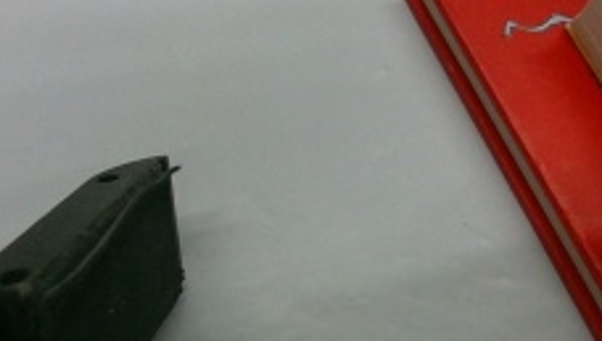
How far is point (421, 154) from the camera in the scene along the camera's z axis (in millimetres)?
117

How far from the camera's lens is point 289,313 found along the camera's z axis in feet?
0.336

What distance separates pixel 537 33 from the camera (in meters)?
0.118

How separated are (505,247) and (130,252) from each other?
0.227 feet

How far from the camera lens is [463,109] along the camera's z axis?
0.122 m

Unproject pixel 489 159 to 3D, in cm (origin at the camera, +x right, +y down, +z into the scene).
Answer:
(4.0, -0.2, 11.7)

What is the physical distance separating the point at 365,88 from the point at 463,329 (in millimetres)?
54

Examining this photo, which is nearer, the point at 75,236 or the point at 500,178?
the point at 75,236

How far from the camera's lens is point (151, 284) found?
8.3 centimetres

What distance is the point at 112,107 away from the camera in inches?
4.71

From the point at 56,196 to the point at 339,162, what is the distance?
0.172 ft

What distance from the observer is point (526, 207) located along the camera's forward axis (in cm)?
11.0

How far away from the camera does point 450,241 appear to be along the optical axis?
109 millimetres

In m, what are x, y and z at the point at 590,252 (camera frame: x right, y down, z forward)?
(0.051, 0.015, 0.097)

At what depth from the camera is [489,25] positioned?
119 millimetres

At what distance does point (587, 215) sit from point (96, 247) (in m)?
0.082

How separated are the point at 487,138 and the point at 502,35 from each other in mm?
23

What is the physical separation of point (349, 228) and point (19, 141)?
0.065 meters

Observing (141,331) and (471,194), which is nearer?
(141,331)

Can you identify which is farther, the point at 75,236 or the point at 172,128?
the point at 172,128

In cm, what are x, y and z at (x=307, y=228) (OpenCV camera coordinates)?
(0.2, 1.1, 10.9)
